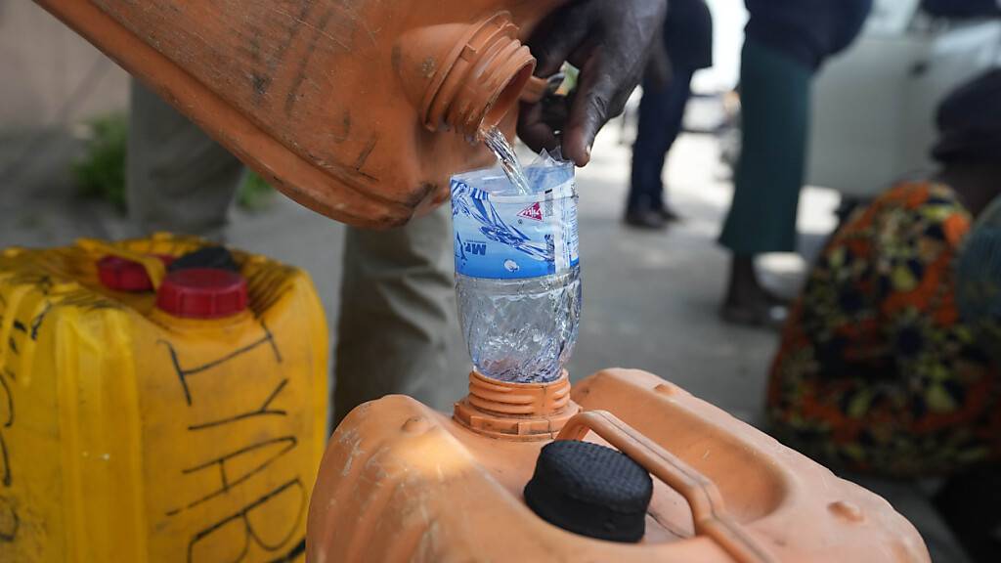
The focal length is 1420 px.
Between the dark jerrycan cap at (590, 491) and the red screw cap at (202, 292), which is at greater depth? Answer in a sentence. That would be the red screw cap.
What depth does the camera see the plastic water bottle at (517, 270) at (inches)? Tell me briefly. 29.5 in from the camera.
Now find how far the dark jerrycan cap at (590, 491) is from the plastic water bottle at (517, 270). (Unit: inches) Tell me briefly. Around 5.7 in, point to point.
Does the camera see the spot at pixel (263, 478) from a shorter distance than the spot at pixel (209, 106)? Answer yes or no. no
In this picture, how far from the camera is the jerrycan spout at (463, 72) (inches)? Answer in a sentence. It's about 29.0 in away.
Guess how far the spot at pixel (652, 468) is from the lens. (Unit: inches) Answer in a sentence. It's 27.0 in away.
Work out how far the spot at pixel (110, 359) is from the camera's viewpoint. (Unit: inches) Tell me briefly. Depth: 32.3 in.
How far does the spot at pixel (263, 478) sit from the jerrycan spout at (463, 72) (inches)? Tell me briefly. Around 12.1 in.
